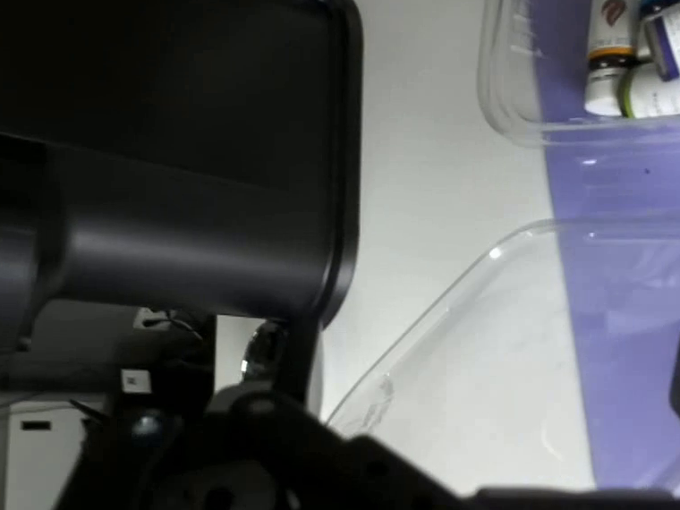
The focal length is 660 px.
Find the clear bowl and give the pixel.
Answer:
[514, 62]

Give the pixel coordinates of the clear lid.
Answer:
(562, 350)

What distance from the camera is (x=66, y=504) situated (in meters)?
0.09

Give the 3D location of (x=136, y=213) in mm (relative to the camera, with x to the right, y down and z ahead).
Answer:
(-124, -25, 409)

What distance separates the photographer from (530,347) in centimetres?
31.8

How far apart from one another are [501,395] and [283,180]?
0.717 ft

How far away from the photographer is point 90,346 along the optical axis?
226.8cm

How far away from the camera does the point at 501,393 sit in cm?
33.2

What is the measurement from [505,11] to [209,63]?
7.97 inches

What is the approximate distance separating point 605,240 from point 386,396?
7.38 inches

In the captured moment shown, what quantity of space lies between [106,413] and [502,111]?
2151 millimetres

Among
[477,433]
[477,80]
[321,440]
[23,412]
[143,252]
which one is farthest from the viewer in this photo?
[23,412]

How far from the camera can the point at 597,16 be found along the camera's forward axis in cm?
27.2

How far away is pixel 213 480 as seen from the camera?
112mm

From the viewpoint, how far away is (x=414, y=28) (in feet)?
1.45

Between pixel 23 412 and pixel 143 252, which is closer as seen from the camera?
pixel 143 252

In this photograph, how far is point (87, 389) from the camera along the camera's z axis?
2241mm

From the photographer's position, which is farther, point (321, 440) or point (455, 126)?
point (455, 126)

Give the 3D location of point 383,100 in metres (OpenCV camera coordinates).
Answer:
(0.031, -0.109, 0.464)
